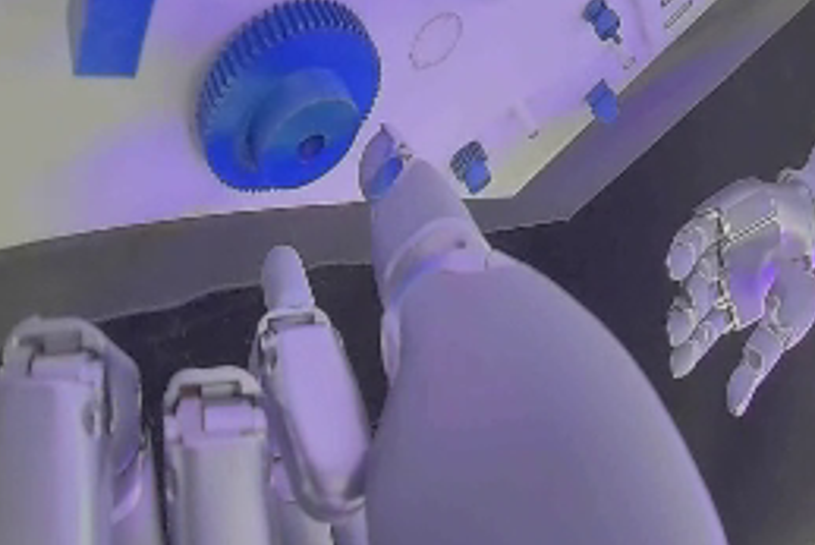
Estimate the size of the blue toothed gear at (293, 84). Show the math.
Real size ≈ 5.5 cm
Edges: (242, 187), (335, 1)
Apparent size = √((335 − 242)² + (187 − 1)²) = 208 px
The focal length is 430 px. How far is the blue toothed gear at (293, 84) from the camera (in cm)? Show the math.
Distance from the camera = focal length × real size ÷ apparent size = 430 × 5.5 ÷ 208 = 11.4 cm
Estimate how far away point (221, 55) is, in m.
0.10
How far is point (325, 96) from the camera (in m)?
0.11
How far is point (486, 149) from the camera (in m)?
0.26
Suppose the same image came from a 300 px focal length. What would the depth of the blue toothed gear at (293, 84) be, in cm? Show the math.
Distance from the camera = focal length × real size ÷ apparent size = 300 × 5.5 ÷ 208 = 7.9 cm
